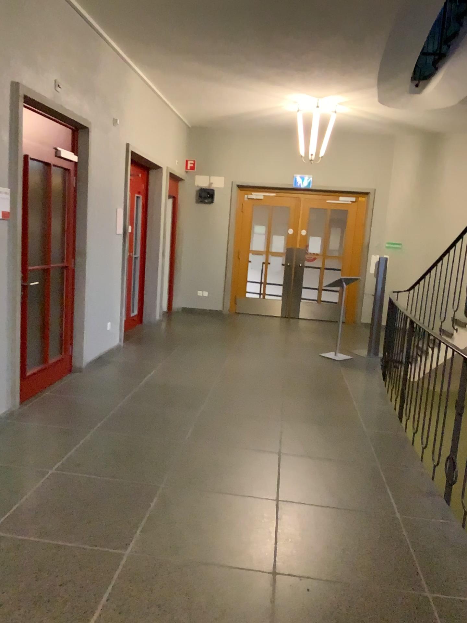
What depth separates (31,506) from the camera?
8.94 ft

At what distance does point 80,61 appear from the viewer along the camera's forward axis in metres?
4.78

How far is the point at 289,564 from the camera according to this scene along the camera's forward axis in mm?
2420

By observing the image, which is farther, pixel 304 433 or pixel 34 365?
pixel 34 365

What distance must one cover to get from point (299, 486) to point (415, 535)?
71cm

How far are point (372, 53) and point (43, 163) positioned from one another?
10.4 feet

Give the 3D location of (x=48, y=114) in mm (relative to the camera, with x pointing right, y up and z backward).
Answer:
(-1523, 1575, -4316)

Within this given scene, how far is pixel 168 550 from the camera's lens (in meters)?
2.46

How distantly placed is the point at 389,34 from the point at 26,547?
467 centimetres

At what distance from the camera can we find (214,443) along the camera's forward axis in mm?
3721

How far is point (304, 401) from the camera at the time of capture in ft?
15.7

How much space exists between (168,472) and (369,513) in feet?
3.99

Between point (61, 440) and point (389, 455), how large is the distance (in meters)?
2.31

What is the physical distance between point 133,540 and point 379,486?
158 centimetres

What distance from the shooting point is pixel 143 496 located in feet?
9.53

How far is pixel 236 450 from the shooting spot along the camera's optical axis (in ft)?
11.9

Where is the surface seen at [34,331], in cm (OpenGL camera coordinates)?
(-165, -22, -434)

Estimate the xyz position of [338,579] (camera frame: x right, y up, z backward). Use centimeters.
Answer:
(48, -124, -235)

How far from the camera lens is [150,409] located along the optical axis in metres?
4.30
